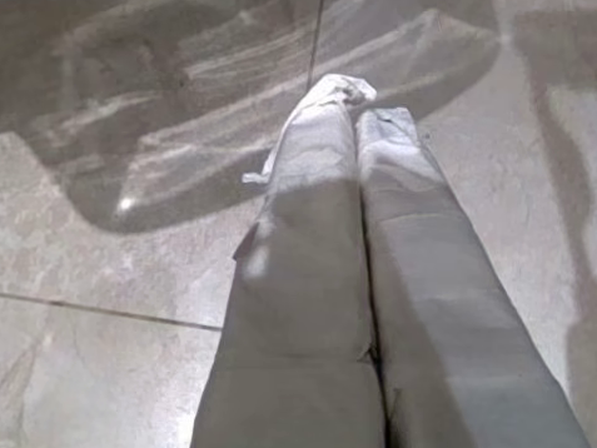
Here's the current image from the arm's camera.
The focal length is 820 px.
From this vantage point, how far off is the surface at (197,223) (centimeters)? It's 68.2 centimeters away.
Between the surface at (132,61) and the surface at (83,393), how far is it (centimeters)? That's roughly 28.7 centimeters.
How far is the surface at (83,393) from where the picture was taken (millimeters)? The depth is 647 millimeters.
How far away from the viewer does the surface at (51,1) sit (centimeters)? Looks like 73.2 centimeters.
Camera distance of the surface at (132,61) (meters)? The camera is 0.715 meters from the surface at (132,61).
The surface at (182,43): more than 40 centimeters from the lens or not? Yes.
